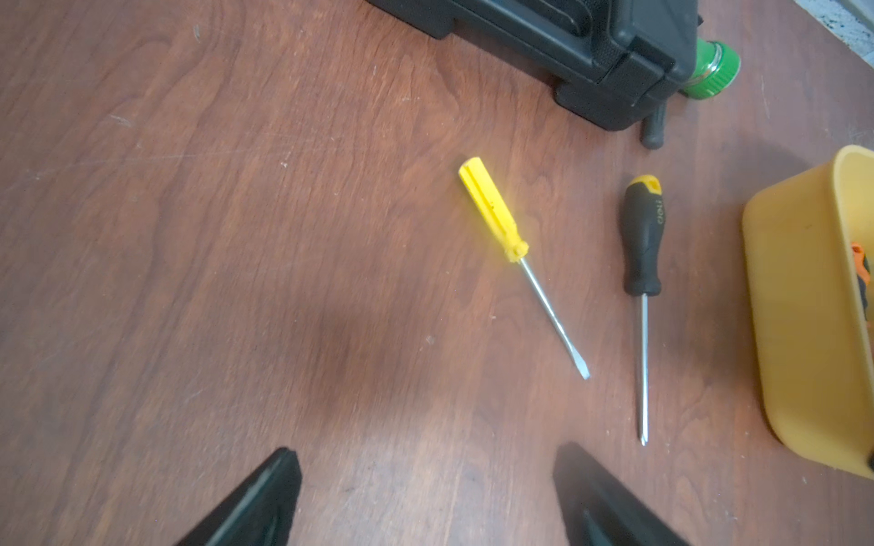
If the yellow screwdriver at (475, 175) were in the middle of the frame, which direction, left or right, would the camera turn to put the black-handled screwdriver at (642, 214) there instead?
Right
Would you be wrong to say the black-handled screwdriver at (642, 214) is in neither the centre nor the right of the picture?
Yes
